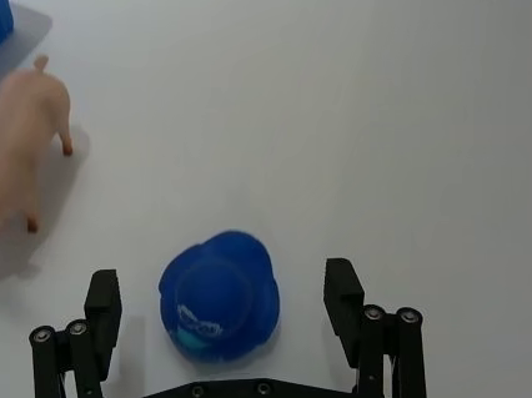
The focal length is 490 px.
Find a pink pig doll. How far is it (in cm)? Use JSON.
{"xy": [0, 166], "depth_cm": 18.4}
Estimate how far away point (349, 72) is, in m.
0.302
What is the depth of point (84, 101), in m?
0.269
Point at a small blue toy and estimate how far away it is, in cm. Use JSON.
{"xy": [219, 301], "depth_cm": 16.7}
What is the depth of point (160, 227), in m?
0.223
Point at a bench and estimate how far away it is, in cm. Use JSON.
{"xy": [411, 79], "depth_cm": 30.2}
